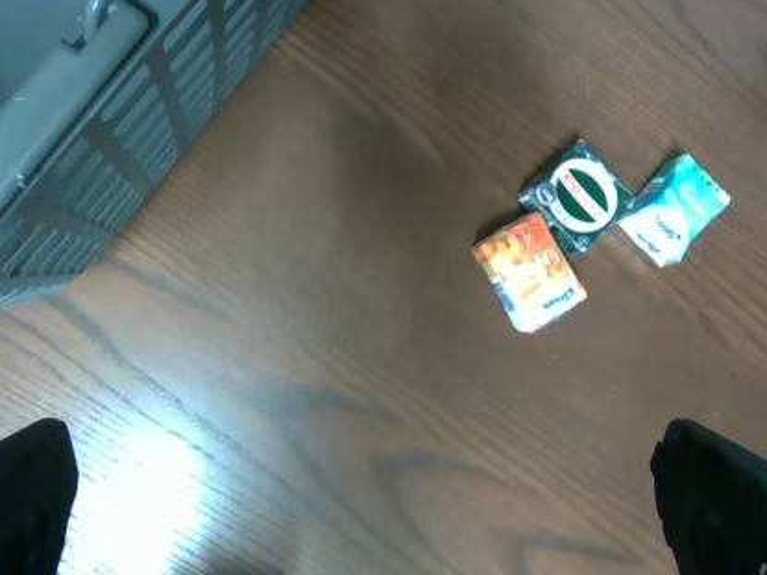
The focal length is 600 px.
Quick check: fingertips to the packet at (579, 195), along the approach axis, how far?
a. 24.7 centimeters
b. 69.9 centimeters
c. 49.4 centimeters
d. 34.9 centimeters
d. 34.9 centimeters
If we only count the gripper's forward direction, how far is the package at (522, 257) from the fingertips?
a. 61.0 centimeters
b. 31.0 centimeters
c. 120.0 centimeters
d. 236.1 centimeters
b. 31.0 centimeters
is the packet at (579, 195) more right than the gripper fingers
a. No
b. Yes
b. Yes
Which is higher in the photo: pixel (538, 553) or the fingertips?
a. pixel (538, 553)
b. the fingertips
b. the fingertips
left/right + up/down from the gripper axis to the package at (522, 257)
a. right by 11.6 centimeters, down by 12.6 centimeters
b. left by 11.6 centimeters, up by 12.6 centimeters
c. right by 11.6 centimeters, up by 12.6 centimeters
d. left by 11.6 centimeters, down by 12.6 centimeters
a. right by 11.6 centimeters, down by 12.6 centimeters
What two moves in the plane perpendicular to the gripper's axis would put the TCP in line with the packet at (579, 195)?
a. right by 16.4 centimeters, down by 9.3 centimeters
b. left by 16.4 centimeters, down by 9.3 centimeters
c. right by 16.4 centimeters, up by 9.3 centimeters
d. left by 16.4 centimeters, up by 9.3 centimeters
a. right by 16.4 centimeters, down by 9.3 centimeters
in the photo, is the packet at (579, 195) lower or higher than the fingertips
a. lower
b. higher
b. higher
